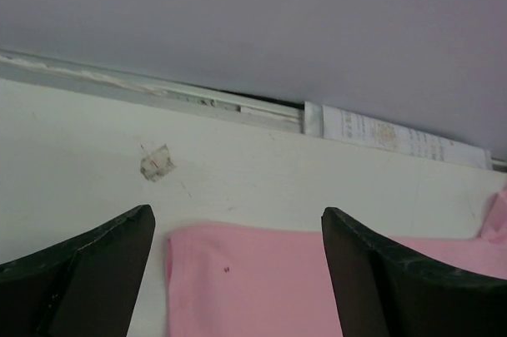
What's the fingertip-to-target distance if the target is the cloth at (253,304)? Use cm. Reply in plain English. Answer: The distance separating the cloth from the fingertips is 13 centimetres.
